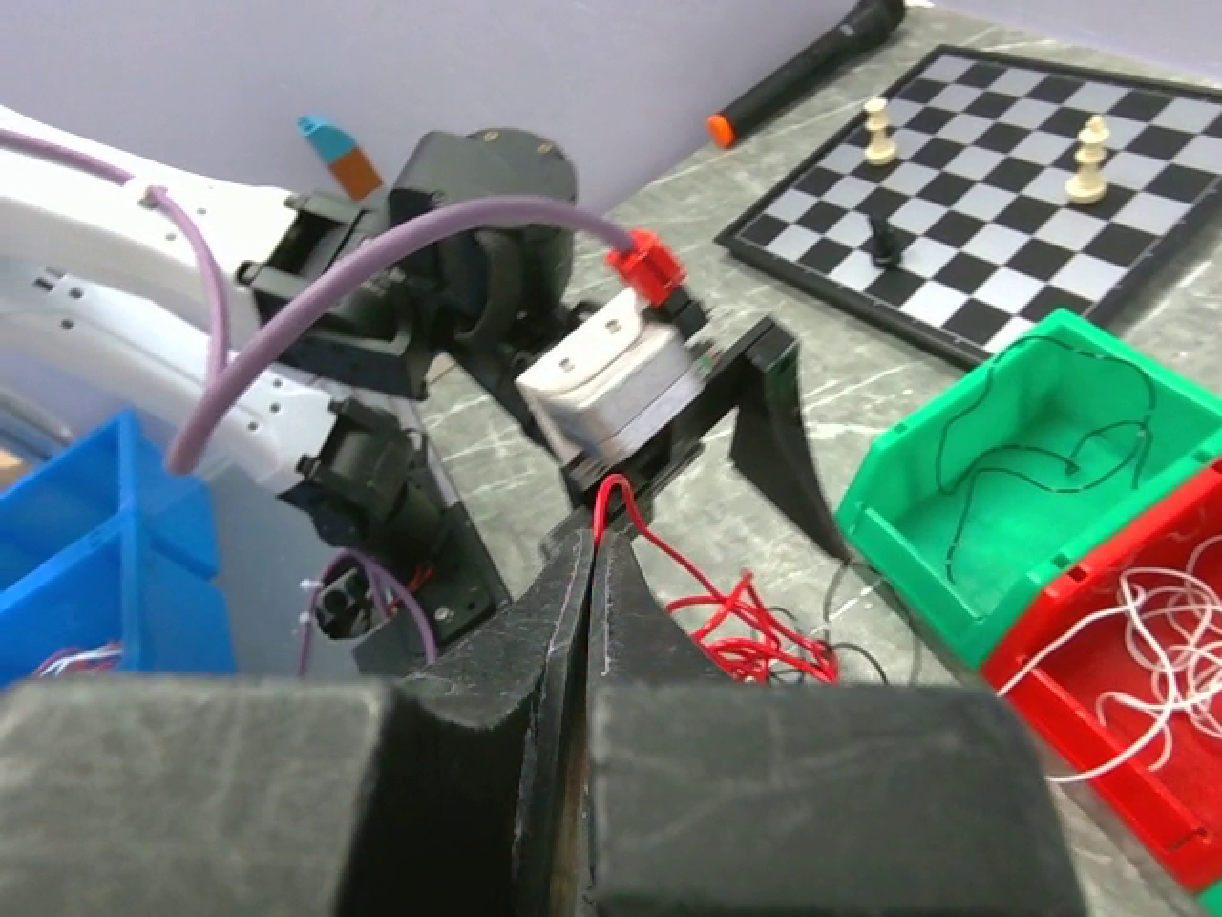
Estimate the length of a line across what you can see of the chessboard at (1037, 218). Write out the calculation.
True span ≈ 31.7 cm
Opposite edges: (787, 176), (1184, 244)
Span in the image = √((1184 - 787)² + (244 - 176)²) = 403 px
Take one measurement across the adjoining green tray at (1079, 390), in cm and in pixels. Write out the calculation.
True span ≈ 18.2 cm
Opposite edges: (893, 582), (1148, 360)
Span in the image = √((1148 - 893)² + (582 - 360)²) = 338 px
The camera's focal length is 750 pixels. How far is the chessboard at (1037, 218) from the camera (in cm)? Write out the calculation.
Depth = focal length · true span / span in the image = 750 · 31.7 / 403 = 59.0 cm
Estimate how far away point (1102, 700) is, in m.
0.377
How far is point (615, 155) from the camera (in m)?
0.811
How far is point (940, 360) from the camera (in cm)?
54.6
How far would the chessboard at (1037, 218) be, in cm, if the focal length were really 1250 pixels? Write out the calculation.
Depth = focal length · true span / span in the image = 1250 · 31.7 / 403 = 98.3 cm
